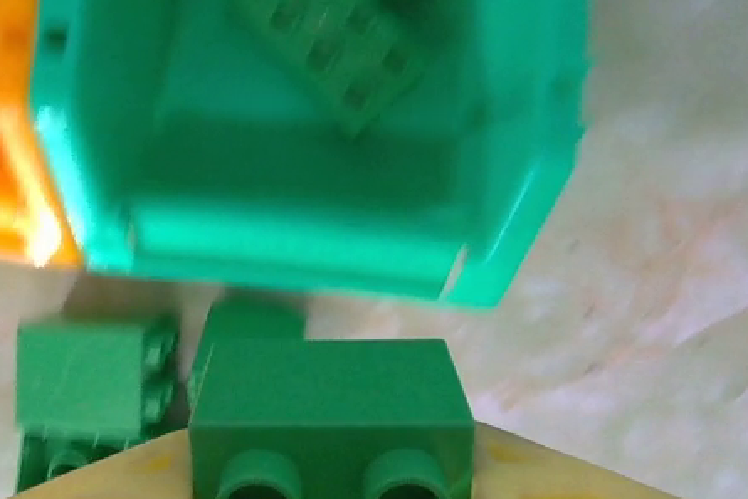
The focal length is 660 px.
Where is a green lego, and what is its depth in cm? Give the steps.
Pixel: (333, 446)
Edges: (194, 472), (471, 472)
Size in pixels = 471 - 194 = 277 px
True size ≈ 3.1 cm
Depth = focal length · true size / size in pixels = 660 · 3.1 / 277 = 7.4 cm
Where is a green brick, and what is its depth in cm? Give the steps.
Pixel: (94, 378)
Edges: (17, 380), (172, 380)
Size in pixels = 172 - 17 = 155 px
True size ≈ 4.6 cm
Depth = focal length · true size / size in pixels = 660 · 4.6 / 155 = 19.6 cm
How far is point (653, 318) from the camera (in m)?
0.219
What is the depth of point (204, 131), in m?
0.220
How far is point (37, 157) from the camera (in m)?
0.157
